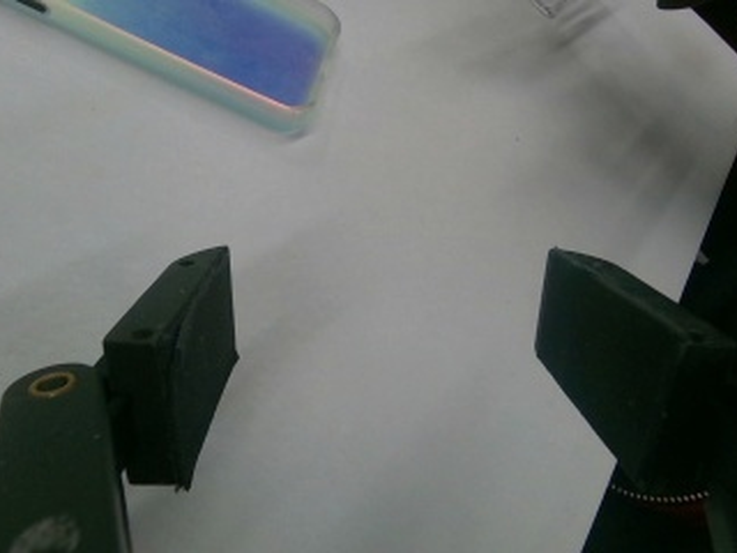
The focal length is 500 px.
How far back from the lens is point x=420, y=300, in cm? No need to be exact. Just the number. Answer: 18
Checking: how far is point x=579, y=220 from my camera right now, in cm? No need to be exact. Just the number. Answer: 25
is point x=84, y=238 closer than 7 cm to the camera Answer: no
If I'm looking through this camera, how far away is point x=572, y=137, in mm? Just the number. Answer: 283
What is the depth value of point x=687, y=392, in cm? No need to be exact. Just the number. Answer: 7
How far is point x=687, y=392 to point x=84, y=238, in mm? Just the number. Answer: 142
